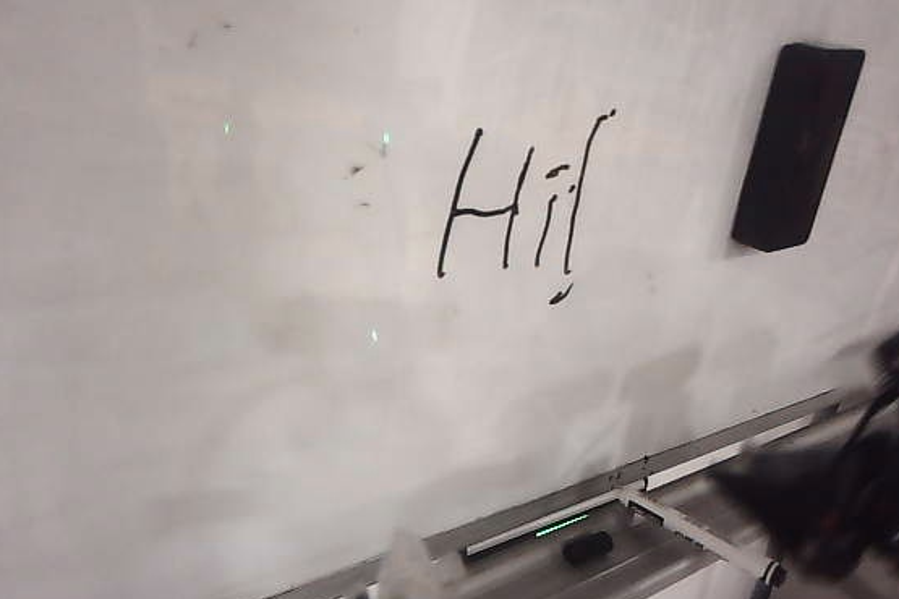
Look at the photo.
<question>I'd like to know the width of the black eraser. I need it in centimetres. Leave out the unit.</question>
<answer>5.3</answer>
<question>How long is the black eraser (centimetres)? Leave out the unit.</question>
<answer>12.7</answer>
